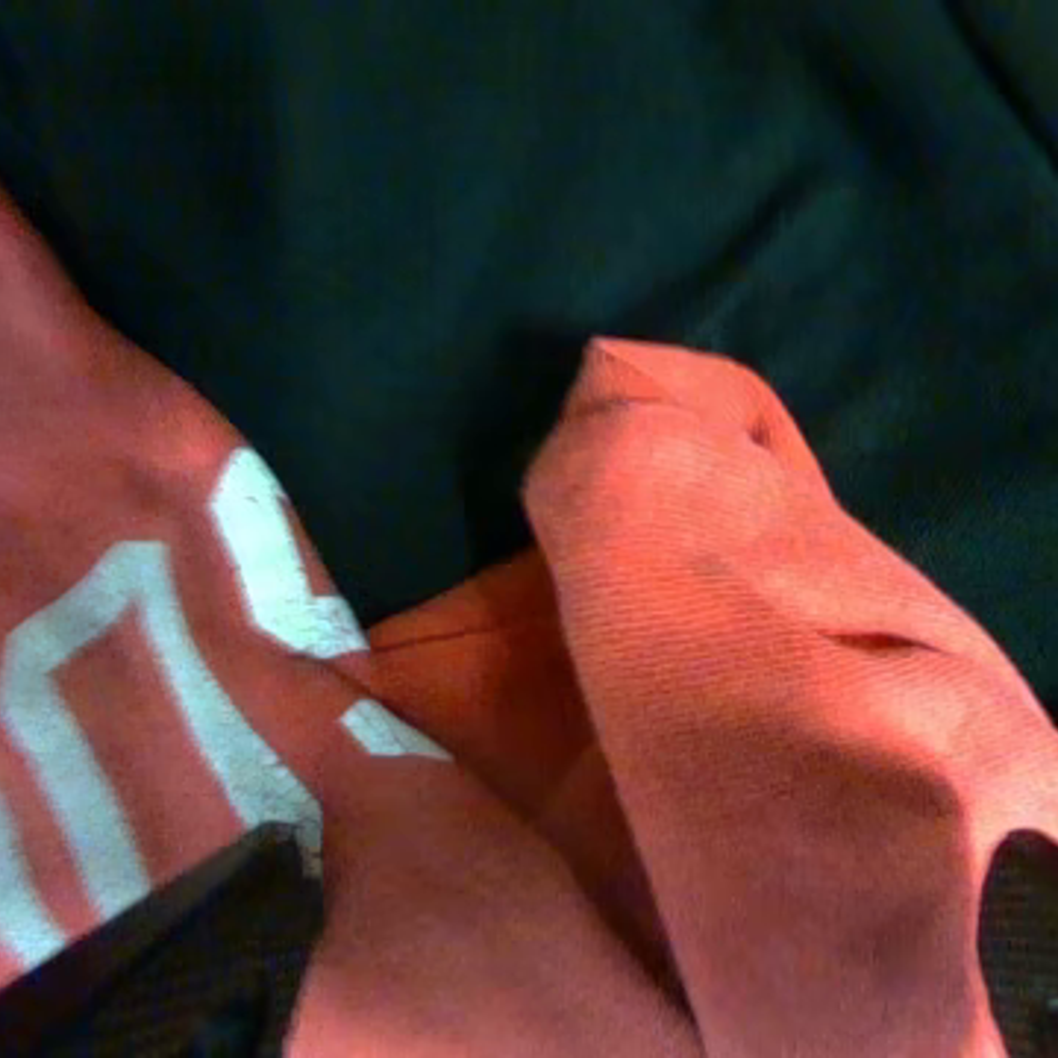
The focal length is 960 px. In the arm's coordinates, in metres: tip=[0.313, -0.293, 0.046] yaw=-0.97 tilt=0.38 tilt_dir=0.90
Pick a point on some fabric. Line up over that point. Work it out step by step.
Fabric: at (656, 783)
Spot straight below the gripper: (656, 827)
Gap right in the image ~ 0.000 m
Gap up in the image ~ 0.005 m
Image right, in the arm's axes = (cos(yaw), sin(yaw)) = (cos(-0.97), sin(-0.97)) = (0.565, -0.825)
Image up, in the arm's axes = (-sin(yaw), cos(yaw)) = (0.825, 0.565)
Move = gap right * image right + gap up * image up = 0.000 * (0.565, -0.825) + 0.005 * (0.825, 0.565) = (0.004, 0.003) m
Target = tip + move = (0.313, -0.293) + (0.004, 0.003) = (0.317, -0.290) m
Distance to move = sqrt(0.004**2 + 0.003**2) = 0.005 m
Lined up to begin with (within 0.02 m)? 0.005 < 0.02, so yes
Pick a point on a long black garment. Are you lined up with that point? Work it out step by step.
Long black garment: at (362, 195)
Spot straight below the gripper: (656, 827)
Gap right in the image ~ -0.043 m
Gap up in the image ~ 0.078 m
Image right, in the arm's axes = (cos(yaw), sin(yaw)) = (cos(-0.97), sin(-0.97)) = (0.565, -0.825)
Image up, in the arm's axes = (-sin(yaw), cos(yaw)) = (0.825, 0.565)
Move = gap right * image right + gap up * image up = -0.043 * (0.565, -0.825) + 0.078 * (0.825, 0.565) = (0.040, 0.080) m
Target = tip + move = (0.313, -0.293) + (0.040, 0.080) = (0.353, -0.213) m
Distance to move = sqrt(0.040**2 + 0.080**2) = 0.089 m
Lined up (within 0.02 m)? 0.089 >= 0.02, so no
